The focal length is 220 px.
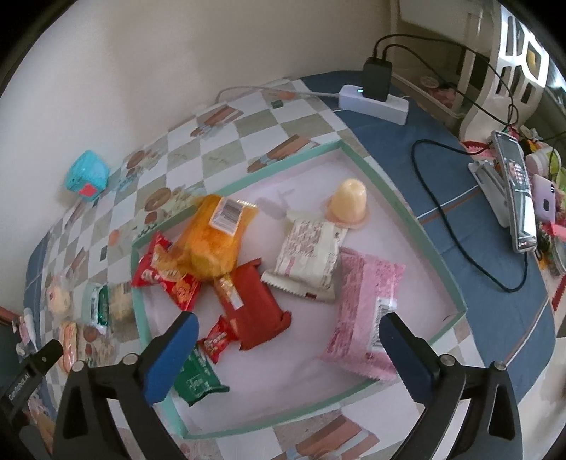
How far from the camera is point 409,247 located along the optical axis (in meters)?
0.20

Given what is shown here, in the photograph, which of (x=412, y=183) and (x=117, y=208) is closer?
(x=412, y=183)

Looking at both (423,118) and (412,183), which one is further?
(423,118)

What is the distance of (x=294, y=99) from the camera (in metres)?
0.33

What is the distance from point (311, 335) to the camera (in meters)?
0.18

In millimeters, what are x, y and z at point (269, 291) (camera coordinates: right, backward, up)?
(-15, -185, -36)

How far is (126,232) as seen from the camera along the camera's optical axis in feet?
0.90

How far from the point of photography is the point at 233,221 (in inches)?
7.44

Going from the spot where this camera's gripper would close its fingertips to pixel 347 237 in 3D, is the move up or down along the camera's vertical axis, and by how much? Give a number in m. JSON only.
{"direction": "up", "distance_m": 0.048}

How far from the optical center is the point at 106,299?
217mm

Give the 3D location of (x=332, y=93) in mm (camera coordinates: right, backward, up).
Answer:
(87, -329, 295)

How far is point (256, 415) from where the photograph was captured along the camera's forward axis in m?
0.16

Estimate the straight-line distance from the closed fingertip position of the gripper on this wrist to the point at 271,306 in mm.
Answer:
46

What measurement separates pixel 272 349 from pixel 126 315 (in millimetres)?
178

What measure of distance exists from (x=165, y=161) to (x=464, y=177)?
0.48 metres

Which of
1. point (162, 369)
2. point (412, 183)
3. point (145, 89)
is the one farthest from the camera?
point (145, 89)

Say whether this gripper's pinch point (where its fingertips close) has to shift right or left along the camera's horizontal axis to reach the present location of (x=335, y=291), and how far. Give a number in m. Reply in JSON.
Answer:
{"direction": "right", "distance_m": 0.042}

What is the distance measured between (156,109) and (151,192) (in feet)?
0.67

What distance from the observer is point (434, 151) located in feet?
0.81

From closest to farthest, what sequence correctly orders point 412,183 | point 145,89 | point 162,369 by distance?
1. point 162,369
2. point 412,183
3. point 145,89

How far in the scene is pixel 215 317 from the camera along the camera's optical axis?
7.96 inches

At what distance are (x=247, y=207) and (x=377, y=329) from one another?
16.4cm

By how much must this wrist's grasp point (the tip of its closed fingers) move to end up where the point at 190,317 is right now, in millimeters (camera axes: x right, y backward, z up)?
(-47, 36, 4)

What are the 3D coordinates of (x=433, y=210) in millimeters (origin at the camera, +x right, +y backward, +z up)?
(173, -212, 46)

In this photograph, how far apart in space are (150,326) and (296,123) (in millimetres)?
342

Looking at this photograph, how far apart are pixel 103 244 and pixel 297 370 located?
361 mm
